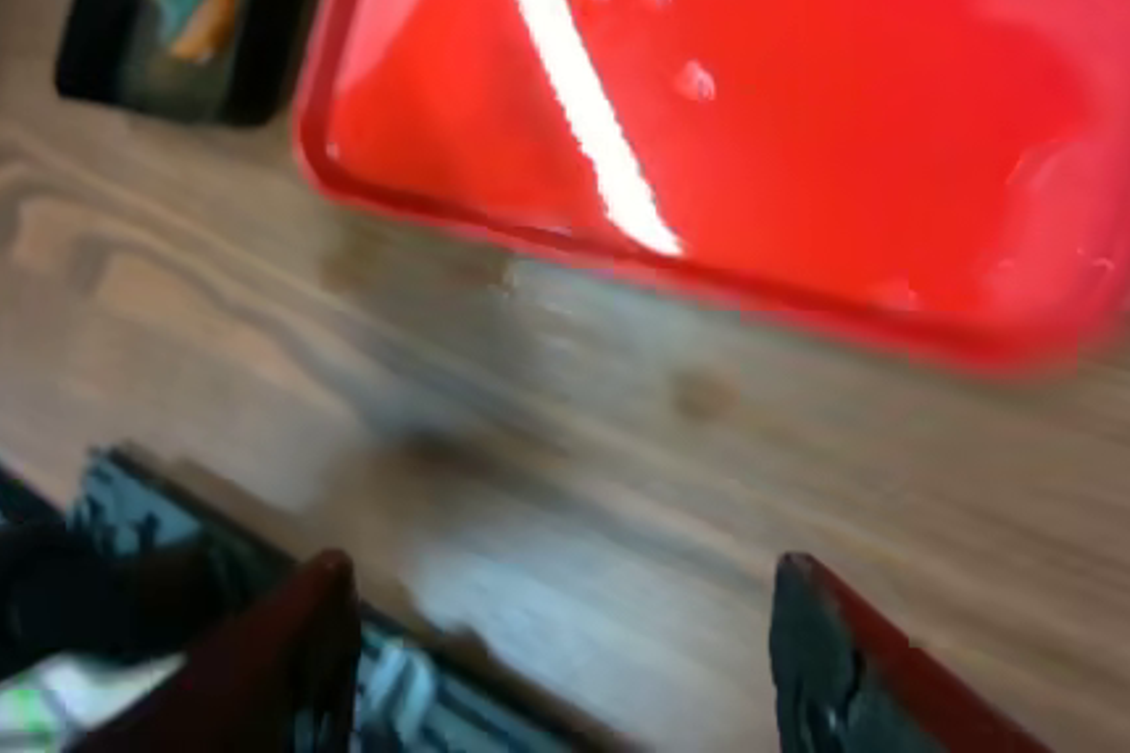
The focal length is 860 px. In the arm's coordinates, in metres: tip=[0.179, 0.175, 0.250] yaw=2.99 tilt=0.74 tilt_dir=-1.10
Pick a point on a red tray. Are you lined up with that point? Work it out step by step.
Red tray: at (783, 43)
Going straight down, the gripper lands at: (889, 467)
Gap right in the picture: about -0.033 m
Gap up in the picture: about 0.173 m
Picture right, in the arm's axes = (cos(yaw), sin(yaw)) = (cos(2.99), sin(2.99)) = (-0.989, 0.151)
Picture up, in the arm's axes = (-sin(yaw), cos(yaw)) = (-0.151, -0.989)
Move = gap right * picture right + gap up * picture up = -0.033 * (-0.989, 0.151) + 0.173 * (-0.151, -0.989) = (0.007, -0.176) m
Target = tip + move = (0.179, 0.175) + (0.007, -0.176) = (0.186, -0.001) m
Distance to move = sqrt(0.007^2 + (-0.176)^2) = 0.176 m
Lined up (within 0.02 m)? 0.176 >= 0.02, so no
